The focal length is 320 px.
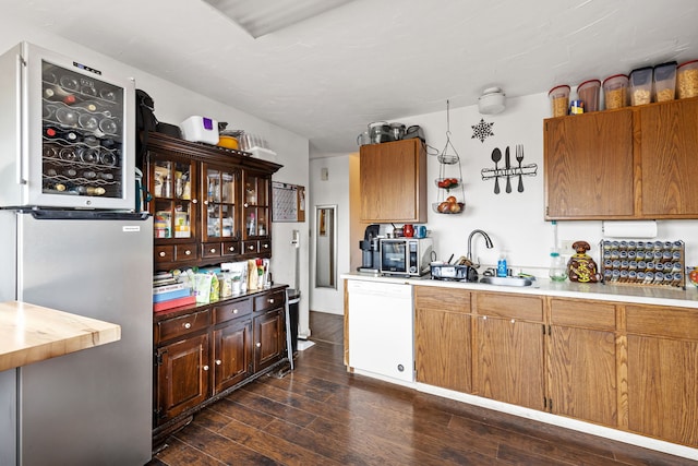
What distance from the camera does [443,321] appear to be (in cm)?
269

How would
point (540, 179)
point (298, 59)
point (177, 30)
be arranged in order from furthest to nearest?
1. point (540, 179)
2. point (298, 59)
3. point (177, 30)

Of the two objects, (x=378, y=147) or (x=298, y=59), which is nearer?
(x=298, y=59)

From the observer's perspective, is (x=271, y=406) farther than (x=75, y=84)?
Yes

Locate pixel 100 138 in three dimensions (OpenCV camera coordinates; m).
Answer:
(-1.40, -0.54, 1.81)

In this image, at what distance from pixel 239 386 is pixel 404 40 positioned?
2893 mm

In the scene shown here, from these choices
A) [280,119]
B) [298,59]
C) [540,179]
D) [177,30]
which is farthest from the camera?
[280,119]

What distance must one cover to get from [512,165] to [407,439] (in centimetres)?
246

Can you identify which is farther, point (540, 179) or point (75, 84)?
point (540, 179)

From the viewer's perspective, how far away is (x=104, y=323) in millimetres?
1076

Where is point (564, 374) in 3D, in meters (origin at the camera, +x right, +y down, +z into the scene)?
(1.51, 0.99, 2.26)

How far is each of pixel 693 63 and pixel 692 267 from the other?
4.73 ft

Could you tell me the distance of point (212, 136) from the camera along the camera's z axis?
2.59 metres

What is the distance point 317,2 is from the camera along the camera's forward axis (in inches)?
64.1

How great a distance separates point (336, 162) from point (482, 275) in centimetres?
308

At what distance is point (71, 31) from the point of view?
2.00m

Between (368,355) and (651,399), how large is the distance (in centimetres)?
199

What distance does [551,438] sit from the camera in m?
2.16

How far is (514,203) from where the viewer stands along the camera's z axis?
300 cm

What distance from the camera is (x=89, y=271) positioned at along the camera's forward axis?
1.67 meters

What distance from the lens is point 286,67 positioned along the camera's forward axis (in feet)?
7.96

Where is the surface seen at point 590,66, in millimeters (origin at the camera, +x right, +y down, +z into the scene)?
(1804, -1246, 2402)

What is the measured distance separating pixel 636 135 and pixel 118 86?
3.47 meters
